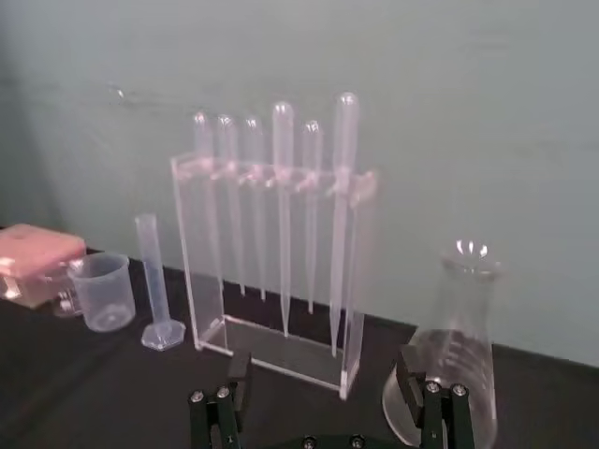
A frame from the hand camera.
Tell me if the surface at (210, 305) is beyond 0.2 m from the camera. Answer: Yes
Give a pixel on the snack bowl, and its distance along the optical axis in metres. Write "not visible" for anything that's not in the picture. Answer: not visible
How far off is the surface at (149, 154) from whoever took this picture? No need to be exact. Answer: 0.78 m
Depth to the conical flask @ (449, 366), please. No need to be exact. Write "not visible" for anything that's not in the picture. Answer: 0.25 m
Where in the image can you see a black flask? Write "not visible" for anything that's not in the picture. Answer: not visible
